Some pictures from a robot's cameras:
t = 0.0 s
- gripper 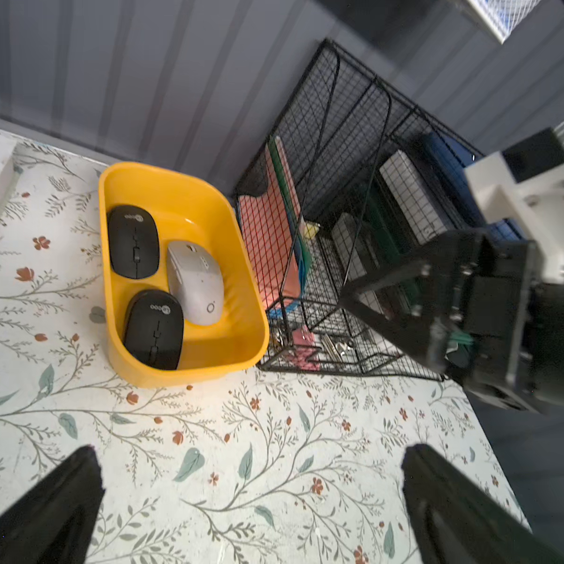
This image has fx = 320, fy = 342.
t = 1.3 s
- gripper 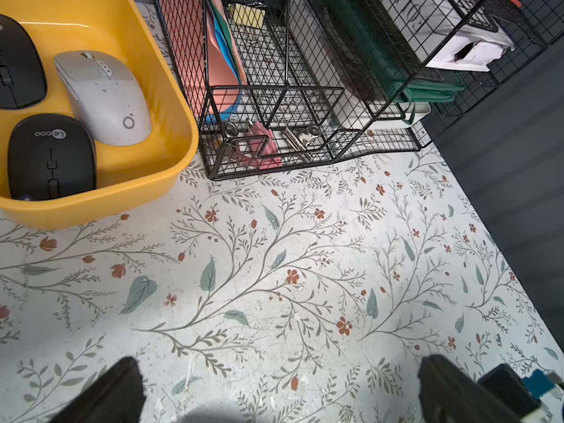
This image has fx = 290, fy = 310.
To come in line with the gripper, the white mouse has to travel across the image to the right.
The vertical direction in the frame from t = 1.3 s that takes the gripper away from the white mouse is down.
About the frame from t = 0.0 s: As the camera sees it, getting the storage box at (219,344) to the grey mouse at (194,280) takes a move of 3 cm left, 7 cm up and 2 cm back.
